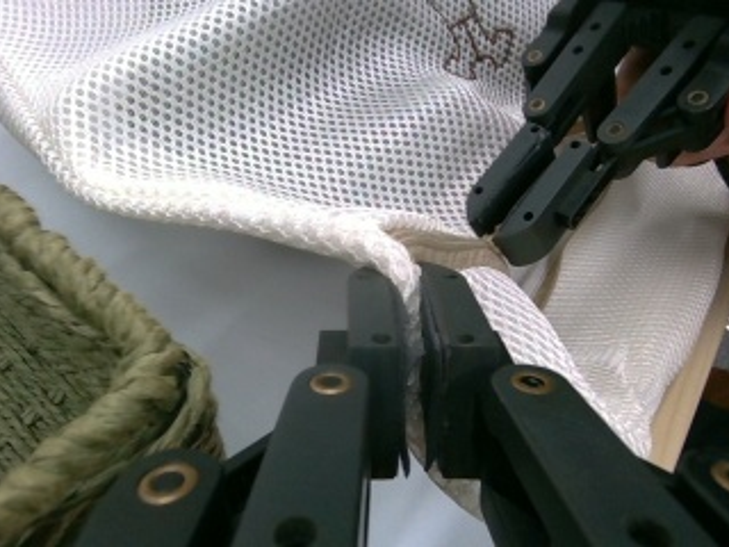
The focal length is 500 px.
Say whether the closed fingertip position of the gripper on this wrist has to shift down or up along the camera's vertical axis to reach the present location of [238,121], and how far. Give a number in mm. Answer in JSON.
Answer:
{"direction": "up", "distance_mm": 64}

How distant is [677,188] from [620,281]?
8.7 cm

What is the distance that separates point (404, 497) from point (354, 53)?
17.6 centimetres

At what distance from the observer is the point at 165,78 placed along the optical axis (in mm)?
169

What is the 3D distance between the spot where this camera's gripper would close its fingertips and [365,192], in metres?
0.082

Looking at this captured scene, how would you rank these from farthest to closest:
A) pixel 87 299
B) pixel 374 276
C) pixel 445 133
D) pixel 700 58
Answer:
pixel 445 133
pixel 700 58
pixel 374 276
pixel 87 299

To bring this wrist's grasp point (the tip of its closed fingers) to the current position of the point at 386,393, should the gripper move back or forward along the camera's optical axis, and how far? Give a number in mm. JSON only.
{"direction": "back", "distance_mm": 36}

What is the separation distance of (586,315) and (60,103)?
23.2 centimetres

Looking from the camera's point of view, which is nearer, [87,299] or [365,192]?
[87,299]

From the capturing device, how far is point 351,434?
0.060 metres

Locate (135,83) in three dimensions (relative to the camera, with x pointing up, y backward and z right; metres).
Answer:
(0.065, -0.166, -0.078)

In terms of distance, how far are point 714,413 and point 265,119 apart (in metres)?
0.352

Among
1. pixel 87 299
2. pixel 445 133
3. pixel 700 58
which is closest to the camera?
pixel 87 299

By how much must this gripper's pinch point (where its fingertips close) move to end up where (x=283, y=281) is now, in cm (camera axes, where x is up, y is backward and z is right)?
(0.4, -11.4, -4.5)

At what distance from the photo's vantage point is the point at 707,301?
0.253 metres

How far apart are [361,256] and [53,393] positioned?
0.145 metres

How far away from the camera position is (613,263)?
0.256 m

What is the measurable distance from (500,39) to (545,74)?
0.087 meters

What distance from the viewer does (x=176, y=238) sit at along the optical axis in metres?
0.236

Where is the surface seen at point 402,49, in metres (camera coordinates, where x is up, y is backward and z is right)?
(0.099, -0.218, 0.017)

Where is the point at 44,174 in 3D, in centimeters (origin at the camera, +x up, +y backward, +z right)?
(5.1, -25.2, -16.6)

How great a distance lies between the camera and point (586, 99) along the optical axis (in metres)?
0.172

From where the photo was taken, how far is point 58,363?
0.185 meters

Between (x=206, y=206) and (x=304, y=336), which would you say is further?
(x=304, y=336)

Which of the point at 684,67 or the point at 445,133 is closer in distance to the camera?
the point at 684,67

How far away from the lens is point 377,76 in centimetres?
20.9

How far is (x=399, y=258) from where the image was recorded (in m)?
0.099
